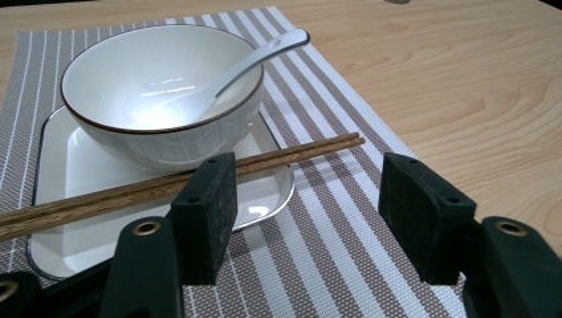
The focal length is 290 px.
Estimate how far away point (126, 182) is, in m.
0.199
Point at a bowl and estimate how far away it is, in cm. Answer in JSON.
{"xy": [155, 62], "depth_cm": 20.9}
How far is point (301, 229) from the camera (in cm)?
18.7
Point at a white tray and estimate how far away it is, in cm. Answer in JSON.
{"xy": [78, 170], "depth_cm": 20.3}
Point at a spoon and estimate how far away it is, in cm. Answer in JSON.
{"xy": [198, 102], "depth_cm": 20.0}
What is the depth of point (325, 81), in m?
0.295
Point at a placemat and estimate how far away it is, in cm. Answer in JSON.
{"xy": [317, 264], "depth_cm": 17.3}
